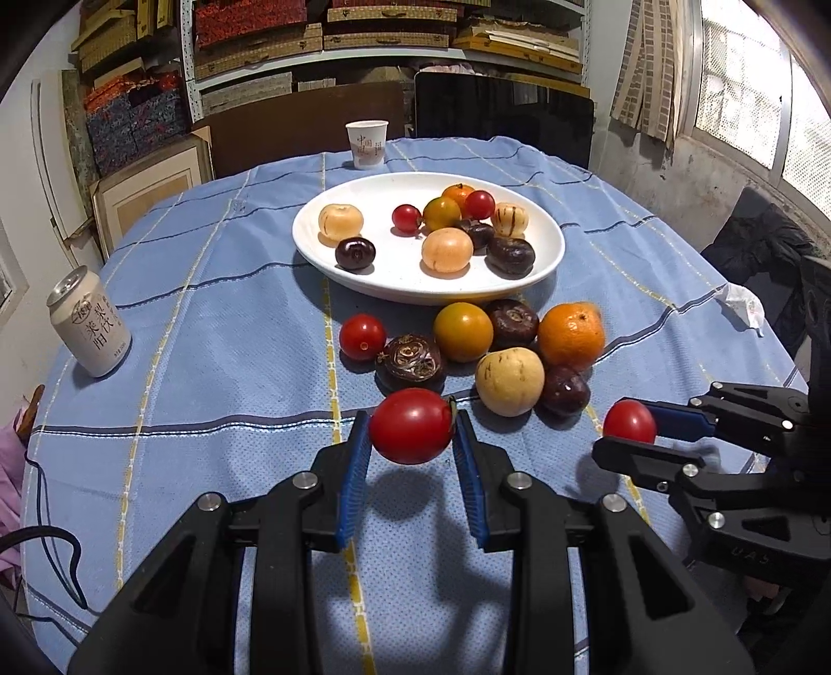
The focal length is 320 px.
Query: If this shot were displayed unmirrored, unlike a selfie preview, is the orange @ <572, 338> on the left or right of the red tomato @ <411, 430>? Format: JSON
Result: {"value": "right"}
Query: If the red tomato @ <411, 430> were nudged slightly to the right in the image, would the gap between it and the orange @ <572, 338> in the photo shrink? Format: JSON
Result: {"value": "yes"}
